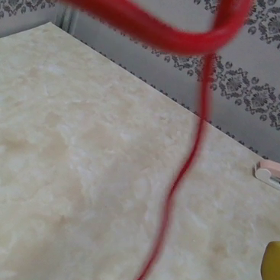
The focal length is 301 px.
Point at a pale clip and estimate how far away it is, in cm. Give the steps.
Pixel: (276, 172)
Edges: (269, 185), (278, 163)
Size in pixels = √((278 − 269)² + (185 − 163)²) = 24 px
True size ≈ 4.2 cm
Depth = focal length × true size ÷ size in pixels = 301 × 4.2 ÷ 24 = 52.7 cm
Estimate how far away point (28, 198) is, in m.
0.37
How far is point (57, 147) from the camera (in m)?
0.44
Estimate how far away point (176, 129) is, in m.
0.57
